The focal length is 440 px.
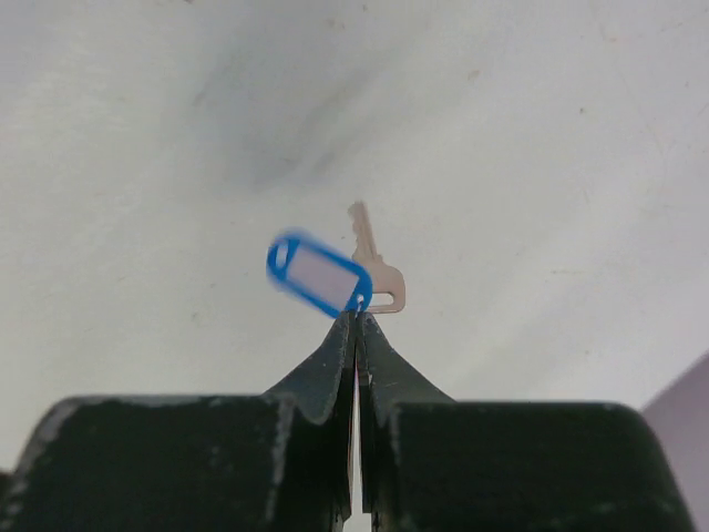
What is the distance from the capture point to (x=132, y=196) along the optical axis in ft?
0.64

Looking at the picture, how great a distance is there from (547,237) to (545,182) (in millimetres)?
41

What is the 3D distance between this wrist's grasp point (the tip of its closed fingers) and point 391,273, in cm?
11.3

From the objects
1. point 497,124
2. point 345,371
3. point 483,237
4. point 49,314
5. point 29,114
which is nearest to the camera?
point 345,371

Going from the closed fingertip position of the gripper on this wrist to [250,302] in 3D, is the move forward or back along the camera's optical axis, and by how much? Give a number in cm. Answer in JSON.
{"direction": "forward", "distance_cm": 8.9}

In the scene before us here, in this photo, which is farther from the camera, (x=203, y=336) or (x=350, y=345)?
(x=203, y=336)

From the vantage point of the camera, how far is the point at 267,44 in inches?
7.26

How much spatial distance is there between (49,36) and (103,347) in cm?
14.4

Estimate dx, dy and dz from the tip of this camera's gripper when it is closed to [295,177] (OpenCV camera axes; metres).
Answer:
(-0.031, -0.062, 0.065)

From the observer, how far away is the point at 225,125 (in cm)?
19.4

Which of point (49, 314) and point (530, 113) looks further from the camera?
point (530, 113)

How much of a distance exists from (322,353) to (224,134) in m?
0.13

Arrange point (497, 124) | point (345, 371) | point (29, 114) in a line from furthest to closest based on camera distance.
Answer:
point (497, 124)
point (29, 114)
point (345, 371)

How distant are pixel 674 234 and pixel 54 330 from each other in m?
0.41

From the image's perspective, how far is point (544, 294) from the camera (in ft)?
1.02

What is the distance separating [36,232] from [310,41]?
0.482 ft

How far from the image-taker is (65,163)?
0.18 meters

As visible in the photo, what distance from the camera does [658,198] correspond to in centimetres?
30.6

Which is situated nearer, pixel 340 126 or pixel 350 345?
pixel 350 345

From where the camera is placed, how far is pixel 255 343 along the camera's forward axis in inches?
9.91

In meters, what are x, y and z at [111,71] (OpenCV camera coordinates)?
(-0.099, -0.079, 0.171)

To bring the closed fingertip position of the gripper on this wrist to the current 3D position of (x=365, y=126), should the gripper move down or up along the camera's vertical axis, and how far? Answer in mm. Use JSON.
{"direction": "up", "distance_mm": 87}

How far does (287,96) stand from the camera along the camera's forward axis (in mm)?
197

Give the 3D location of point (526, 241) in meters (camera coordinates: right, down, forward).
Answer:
(0.110, -0.018, 0.283)

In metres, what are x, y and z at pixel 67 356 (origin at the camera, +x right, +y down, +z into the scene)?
(-0.149, 0.045, 0.219)

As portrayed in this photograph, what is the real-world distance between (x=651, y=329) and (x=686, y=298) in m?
0.04

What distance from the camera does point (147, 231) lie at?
0.667 feet
